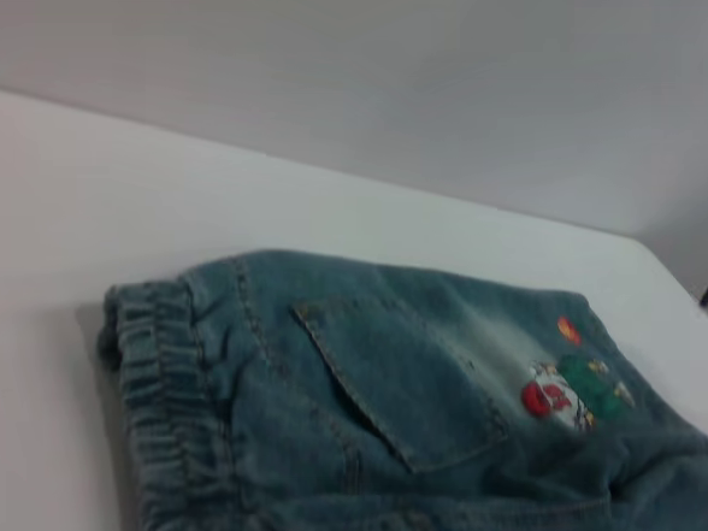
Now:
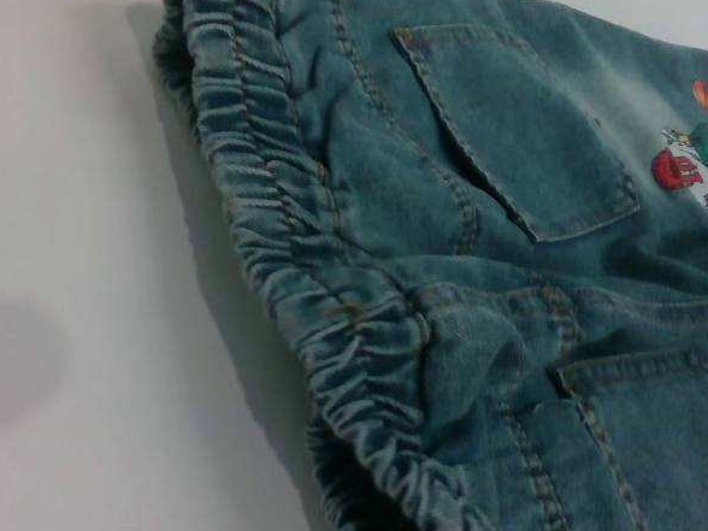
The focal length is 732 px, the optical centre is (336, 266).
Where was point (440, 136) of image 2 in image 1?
[332, 388]
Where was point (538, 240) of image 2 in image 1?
[415, 471]
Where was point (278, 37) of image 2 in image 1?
[194, 325]
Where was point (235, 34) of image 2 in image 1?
[156, 330]
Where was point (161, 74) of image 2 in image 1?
[103, 360]
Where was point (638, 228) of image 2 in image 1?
[507, 454]
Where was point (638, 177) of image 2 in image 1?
[509, 408]
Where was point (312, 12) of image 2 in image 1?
[223, 301]
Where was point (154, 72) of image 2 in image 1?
[96, 359]
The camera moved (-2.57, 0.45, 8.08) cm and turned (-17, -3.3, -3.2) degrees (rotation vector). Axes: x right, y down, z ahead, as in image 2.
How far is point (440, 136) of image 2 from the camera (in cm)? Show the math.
Match in image 1: (332, 388)
Lens distortion: small
Corrected for the turn = (332, 388) rotated by (17, 3.3, 3.2) degrees = (374, 170)
Parallax in x = 374 − 440 = -66 px
Pixels from centre = 374 − 336 = 38 px
Depth = (focal length × move right − pixels from centre × move ahead) / parallax = (732 × (-2.57) − 38 × 8.08) / (-66) = (-1881.24 − 307.04) / (-66) = -2188.28 / (-66) = 33.2 cm
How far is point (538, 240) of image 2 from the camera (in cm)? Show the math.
Match in image 1: (415, 471)
Lens distortion: small
Corrected for the turn = (415, 471) rotated by (17, 3.3, 3.2) degrees = (449, 254)
Parallax in x = 449 − 538 = -89 px
Pixels from centre = 449 − 336 = 113 px
Depth = (focal length × move right − pixels from centre × move ahead) / parallax = (732 × (-2.57) − 113 × 8.08) / (-89) = (-1881.24 − 913.04) / (-89) = -2794.28 / (-89) = 31.4 cm
